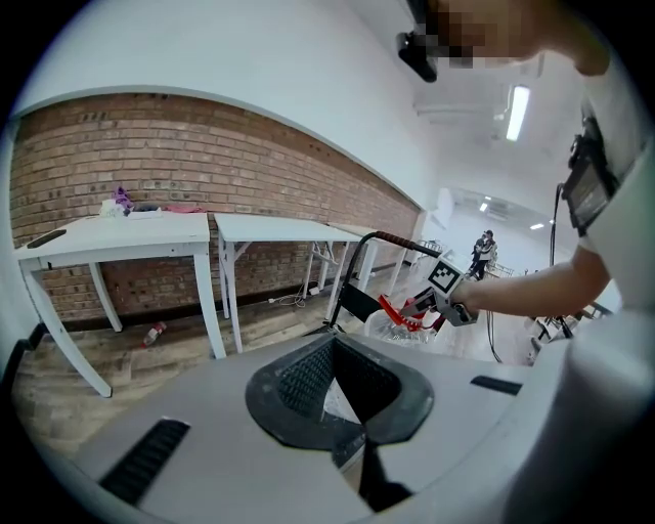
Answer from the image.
the surface at (205,238) or the red brick wall near (204,154) nearer to camera
Reply in plain English.
Closer: the surface at (205,238)
camera to the surface at (265,164) distance pls
Reply in plain English.
Depth: 91.4 cm.
Determine whether the surface at (380,126) is located at a distance greater than 90 cm from the camera. Write 1 for yes and 0 for no.
1
Please identify which of the surface at (190,232) and the surface at (347,244) is nearest the camera. Reply in plain English.
Should be the surface at (190,232).
Quick one: depth of the surface at (220,203)? Reply in plain English.
Looks like 82.1 cm.
Determine whether the surface at (415,282) is positioned at a distance of less than 410 cm from the camera. Write 1 for yes and 0 for no.
1
what is distance between the red brick wall near (204,154) and the surface at (380,126)
Reply in plain English.
Approximately 160.7 cm.
how far apart the surface at (205,238) and the surface at (347,244)
Reply in plain English.
Looks like 83.3 cm.
